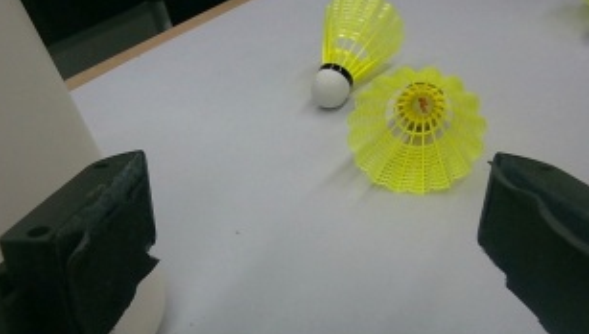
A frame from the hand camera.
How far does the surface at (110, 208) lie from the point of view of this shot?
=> Relative to the camera, the surface at (110, 208) sits at a depth of 3.1 inches.
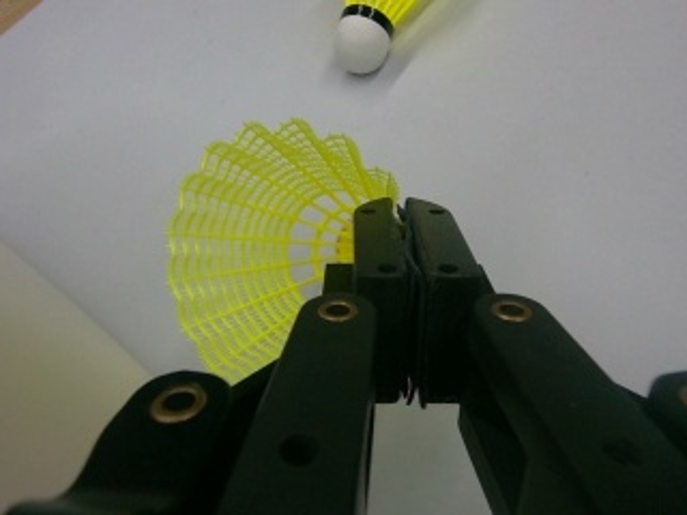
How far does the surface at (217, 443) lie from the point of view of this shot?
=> Relative to the camera, the surface at (217, 443) sits at a depth of 2.3 inches.
